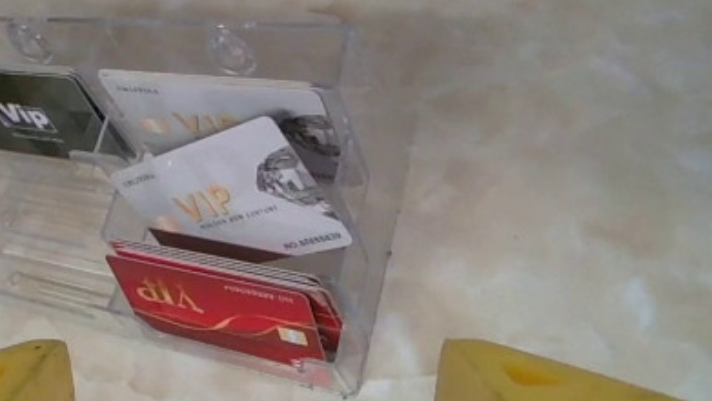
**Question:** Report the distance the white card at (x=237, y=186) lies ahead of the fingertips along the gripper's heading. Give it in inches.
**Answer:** 5.6 in

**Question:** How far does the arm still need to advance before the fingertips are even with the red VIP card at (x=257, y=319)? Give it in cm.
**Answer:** 13.3 cm

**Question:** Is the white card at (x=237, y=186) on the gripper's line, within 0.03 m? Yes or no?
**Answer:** no

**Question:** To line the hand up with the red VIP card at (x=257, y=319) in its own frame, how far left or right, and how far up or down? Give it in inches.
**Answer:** right by 0.1 in, down by 4.4 in

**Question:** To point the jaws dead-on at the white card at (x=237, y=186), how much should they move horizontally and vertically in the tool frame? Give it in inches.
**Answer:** left by 0.2 in, down by 2.4 in

